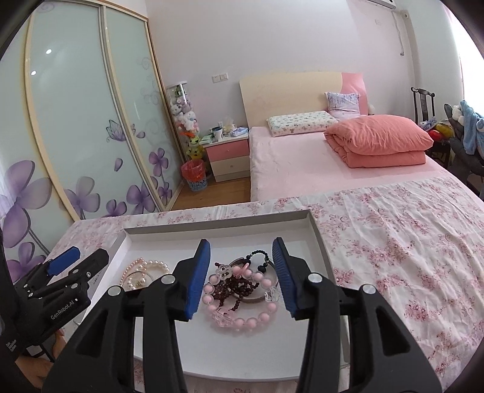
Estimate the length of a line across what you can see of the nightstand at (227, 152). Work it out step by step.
Real size ≈ 45.8 cm
Edges: (225, 136), (232, 179)
Apparent size = √((232 − 225)² + (179 − 136)²) = 44 px
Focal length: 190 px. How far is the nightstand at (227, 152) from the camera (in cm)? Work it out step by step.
Depth = focal length × real size / apparent size = 190 × 45.8 / 44 = 197.8 cm
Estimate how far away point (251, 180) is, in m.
1.124
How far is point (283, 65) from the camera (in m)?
1.626
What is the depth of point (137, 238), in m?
0.298
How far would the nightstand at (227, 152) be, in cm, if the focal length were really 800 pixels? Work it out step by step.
Depth = focal length × real size / apparent size = 800 × 45.8 / 44 = 832.7 cm
